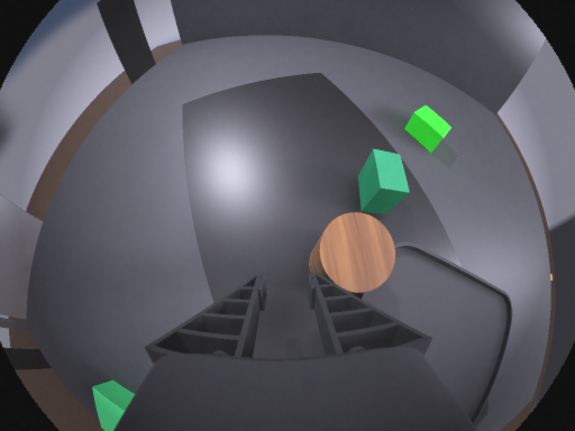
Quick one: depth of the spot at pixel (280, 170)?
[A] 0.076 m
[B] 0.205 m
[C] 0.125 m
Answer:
B
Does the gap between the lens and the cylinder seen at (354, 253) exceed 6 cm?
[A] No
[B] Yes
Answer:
B
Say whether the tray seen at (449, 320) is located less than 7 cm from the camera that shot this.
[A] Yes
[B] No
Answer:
B
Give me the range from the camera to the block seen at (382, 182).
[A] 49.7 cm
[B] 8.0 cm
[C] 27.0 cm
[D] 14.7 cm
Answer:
D
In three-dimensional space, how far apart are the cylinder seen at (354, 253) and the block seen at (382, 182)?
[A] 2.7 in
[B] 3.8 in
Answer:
A
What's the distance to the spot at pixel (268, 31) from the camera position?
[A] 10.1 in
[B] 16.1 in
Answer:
B
